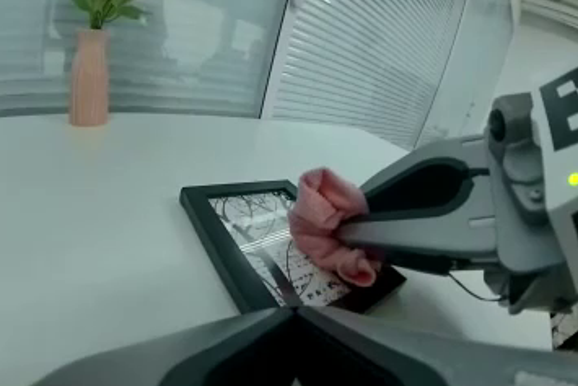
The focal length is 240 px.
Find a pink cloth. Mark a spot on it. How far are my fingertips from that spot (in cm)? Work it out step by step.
Where the fingertips would meet: at (299, 291), depth ≈ 11.0 cm
Pink cloth: at (329, 201), depth ≈ 15.5 cm
Forward = object depth - fingertip depth = 15.5 - 11.0 = 4.5 cm
Right of the fingertips ≈ 2.2 cm
Down from the fingertips ≈ -3.9 cm
Straight-line distance = √(forward² + right² + down²) = √(4.5² + 2.2² + (-3.9)²) = 6.3 cm
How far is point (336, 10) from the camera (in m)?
0.55
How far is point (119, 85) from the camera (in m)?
0.36
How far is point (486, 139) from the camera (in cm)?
12.3
